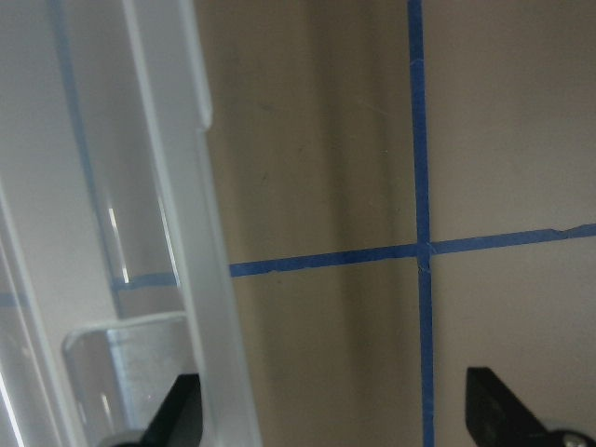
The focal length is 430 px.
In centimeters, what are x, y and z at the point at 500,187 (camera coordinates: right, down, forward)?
(15.0, -2.7, 32.3)

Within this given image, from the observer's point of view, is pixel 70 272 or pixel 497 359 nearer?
pixel 70 272

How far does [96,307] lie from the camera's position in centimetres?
31.5

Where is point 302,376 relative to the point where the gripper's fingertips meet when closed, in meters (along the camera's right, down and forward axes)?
(-0.010, 0.063, 0.181)

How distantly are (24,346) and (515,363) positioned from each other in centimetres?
38.1

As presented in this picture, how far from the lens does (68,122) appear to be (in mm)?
288

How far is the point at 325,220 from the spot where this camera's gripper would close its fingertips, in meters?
0.17

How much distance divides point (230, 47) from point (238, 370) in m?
0.24

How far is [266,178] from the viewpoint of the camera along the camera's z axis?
307 mm

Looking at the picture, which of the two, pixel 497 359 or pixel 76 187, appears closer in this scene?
pixel 76 187

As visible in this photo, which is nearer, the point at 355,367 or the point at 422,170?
the point at 422,170

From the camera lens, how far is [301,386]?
0.34 metres

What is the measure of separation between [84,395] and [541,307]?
1.191 ft

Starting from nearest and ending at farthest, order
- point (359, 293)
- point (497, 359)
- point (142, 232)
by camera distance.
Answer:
point (142, 232) → point (359, 293) → point (497, 359)

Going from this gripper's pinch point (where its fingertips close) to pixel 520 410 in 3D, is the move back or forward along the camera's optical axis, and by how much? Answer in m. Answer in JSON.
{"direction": "back", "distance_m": 0.045}

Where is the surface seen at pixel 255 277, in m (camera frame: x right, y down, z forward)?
(-0.033, 0.040, 0.321)

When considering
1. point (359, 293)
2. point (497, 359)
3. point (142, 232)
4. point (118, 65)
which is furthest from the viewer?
point (497, 359)

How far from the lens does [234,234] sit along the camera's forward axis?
0.31 meters

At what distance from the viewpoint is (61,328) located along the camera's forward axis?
31.6 cm

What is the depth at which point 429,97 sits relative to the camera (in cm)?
30.5

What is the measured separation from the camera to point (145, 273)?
31.4cm

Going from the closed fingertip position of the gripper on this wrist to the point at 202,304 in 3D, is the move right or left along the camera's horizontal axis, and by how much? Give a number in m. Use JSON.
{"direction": "left", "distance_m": 0.084}

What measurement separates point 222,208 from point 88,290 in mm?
113

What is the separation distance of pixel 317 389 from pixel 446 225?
163 mm

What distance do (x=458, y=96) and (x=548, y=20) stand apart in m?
0.08

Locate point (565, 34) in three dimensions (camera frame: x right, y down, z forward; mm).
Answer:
(188, -133, 304)

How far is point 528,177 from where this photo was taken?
0.32 meters
